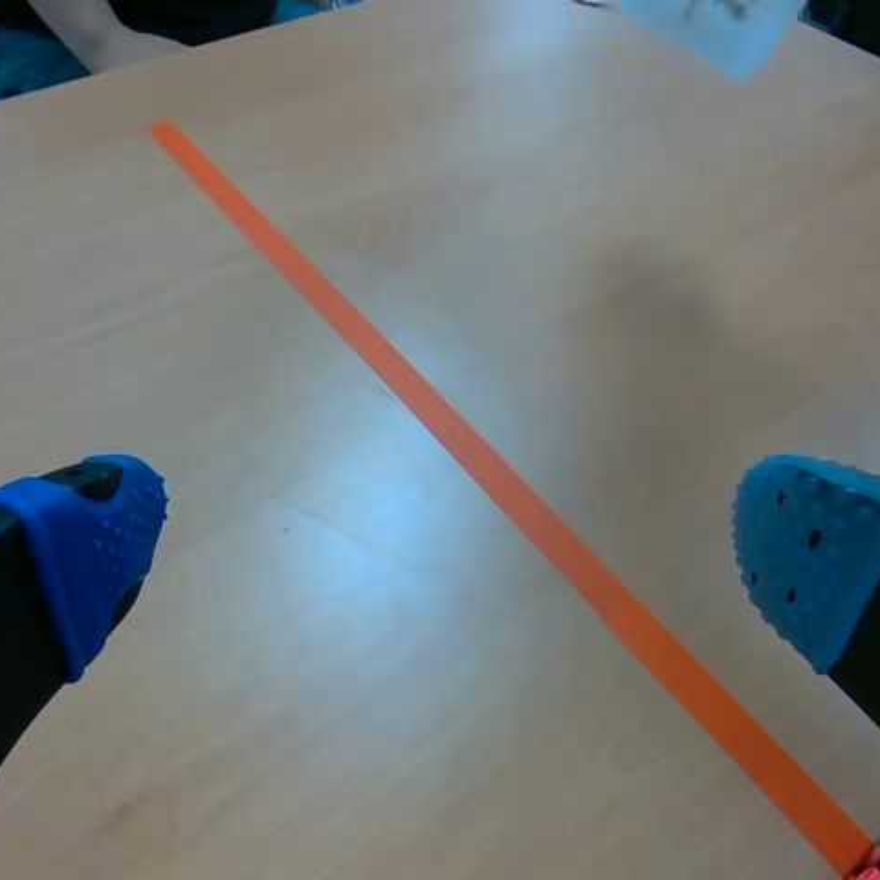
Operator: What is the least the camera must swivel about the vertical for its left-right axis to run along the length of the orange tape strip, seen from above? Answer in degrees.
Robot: 52
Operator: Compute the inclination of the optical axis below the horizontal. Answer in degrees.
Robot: 53
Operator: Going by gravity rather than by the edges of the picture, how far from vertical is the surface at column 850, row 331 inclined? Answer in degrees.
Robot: 90
